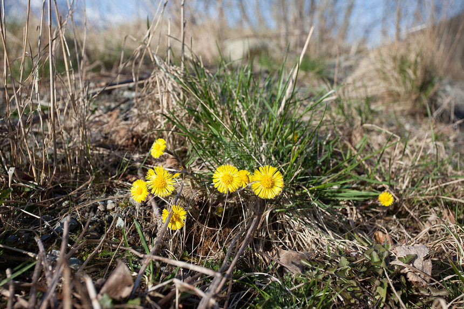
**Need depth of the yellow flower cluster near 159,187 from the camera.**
approx. 11.5 inches

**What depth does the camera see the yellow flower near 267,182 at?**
approx. 11.9 inches

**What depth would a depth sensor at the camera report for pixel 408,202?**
approx. 15.9 inches

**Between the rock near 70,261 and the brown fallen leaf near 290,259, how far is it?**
approx. 7.8 inches

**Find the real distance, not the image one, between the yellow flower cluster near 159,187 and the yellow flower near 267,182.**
approx. 3.7 inches

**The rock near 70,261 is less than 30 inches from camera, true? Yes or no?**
yes

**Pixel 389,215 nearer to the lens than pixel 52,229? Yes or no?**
no

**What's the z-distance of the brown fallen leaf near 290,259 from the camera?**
approx. 12.5 inches

